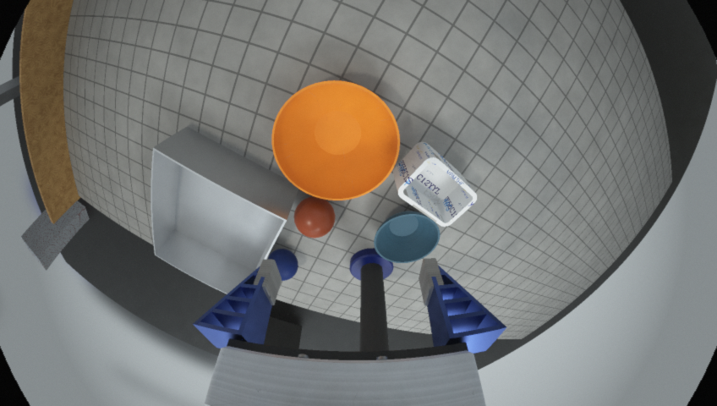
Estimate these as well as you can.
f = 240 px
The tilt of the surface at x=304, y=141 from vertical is 55 deg.
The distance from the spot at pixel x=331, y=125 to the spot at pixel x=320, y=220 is 14 cm.
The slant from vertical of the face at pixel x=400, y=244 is 40 deg.
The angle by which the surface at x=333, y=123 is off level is 0 deg.
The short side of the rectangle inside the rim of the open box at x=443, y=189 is 6 cm.
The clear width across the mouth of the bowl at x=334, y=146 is 16 cm.
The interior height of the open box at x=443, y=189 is 5 cm.
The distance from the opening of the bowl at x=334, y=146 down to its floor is 5 cm.
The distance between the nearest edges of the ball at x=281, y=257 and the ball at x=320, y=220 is 8 cm.
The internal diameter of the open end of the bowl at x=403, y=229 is 11 cm.
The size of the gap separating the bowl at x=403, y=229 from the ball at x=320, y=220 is 7 cm.
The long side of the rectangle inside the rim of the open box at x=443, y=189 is 10 cm.
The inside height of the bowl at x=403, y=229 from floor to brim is 4 cm.
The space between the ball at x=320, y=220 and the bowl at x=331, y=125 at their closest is 2 cm.
